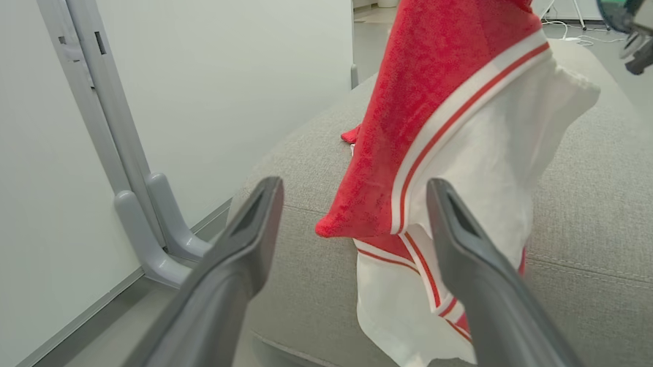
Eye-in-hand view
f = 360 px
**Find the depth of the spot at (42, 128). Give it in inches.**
20.3

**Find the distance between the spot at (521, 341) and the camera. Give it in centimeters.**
6.0

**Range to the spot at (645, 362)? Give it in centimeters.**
27.8

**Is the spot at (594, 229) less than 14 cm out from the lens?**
No

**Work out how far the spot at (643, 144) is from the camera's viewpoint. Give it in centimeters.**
40.8

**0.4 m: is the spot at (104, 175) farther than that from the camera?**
Yes

